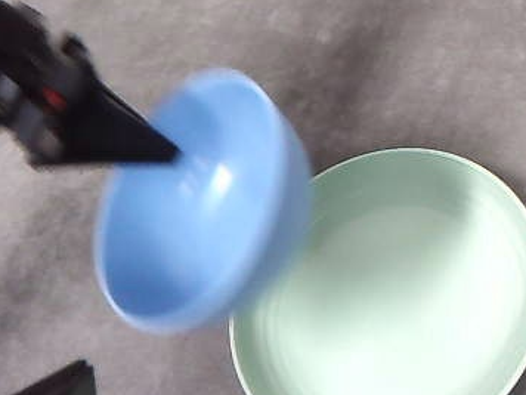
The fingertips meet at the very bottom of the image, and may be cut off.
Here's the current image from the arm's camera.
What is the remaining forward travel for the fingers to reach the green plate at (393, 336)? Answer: 24.1 cm forward.
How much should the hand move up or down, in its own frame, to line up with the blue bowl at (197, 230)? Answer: The gripper's vertical error to the blue bowl at (197, 230), expressed in its own frame, is 8.9 cm down.
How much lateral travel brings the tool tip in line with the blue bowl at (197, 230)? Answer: For the blue bowl at (197, 230): 9.1 cm to the left.
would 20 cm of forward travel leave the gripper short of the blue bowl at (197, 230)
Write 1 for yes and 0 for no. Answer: 1
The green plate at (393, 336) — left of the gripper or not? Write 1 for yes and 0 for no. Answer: 0
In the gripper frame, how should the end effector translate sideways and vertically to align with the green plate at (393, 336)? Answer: In the end effector's frame, pointing the fingers straight at the green plate at (393, 336) calls for a shift of 3.3 cm to the right and 13.7 cm down.
